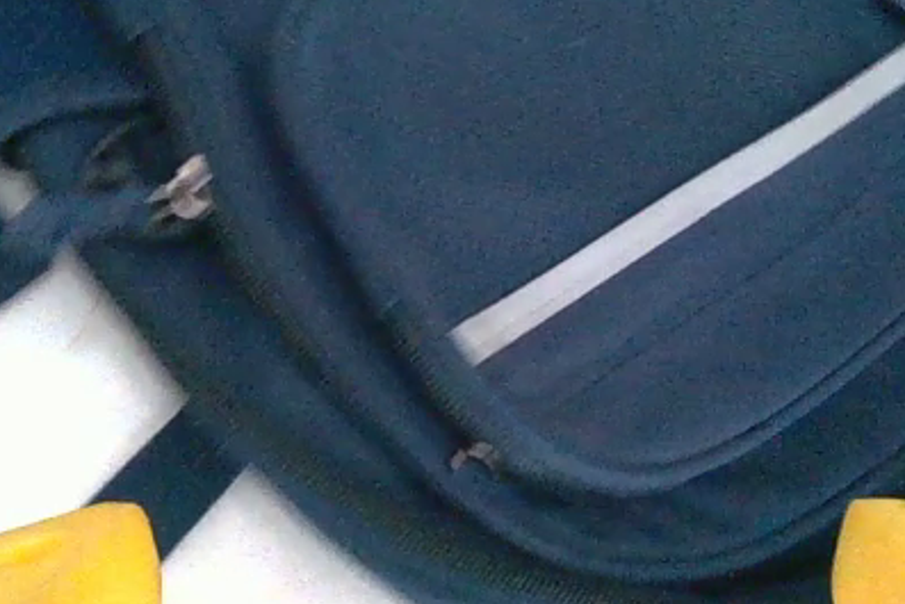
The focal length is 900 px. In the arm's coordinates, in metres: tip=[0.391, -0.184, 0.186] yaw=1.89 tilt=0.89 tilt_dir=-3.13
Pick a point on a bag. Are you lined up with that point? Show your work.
Bag: pixel (518, 69)
Where the gripper would land, going straight down: (285, 568)
Error right in the picture ≈ 0.041 m
Error up in the picture ≈ 0.118 m
Picture right, in the arm's axes = (cos(yaw), sin(yaw)) = (cos(1.89), sin(1.89)) = (-0.314, 0.949)
Picture up, in the arm's axes = (-sin(yaw), cos(yaw)) = (-0.949, -0.314)
Move = error right * picture right + error up * picture up = 0.041 * (-0.314, 0.949) + 0.118 * (-0.949, -0.314) = (-0.125, 0.002) m
Goal = tip + move = (0.391, -0.184) + (-0.125, 0.002) = (0.266, -0.182) m
Distance to move = sqrt((-0.125)^2 + 0.002^2) = 0.125 m
Lined up (within 0.02 m)? 0.125 >= 0.02, so no
